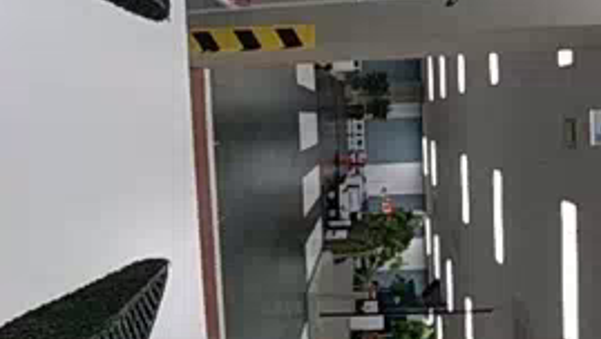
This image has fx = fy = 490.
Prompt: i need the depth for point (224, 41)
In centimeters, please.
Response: Close to 220.1 cm.

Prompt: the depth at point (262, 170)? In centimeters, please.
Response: It's roughly 466.6 cm from the lens.

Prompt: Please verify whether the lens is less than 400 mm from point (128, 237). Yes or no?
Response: no

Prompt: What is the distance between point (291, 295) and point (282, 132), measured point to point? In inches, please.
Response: Around 74.8 in.

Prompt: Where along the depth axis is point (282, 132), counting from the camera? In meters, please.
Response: 5.648 m or so.

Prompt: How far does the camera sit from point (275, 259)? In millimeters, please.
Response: The depth is 5099 mm.

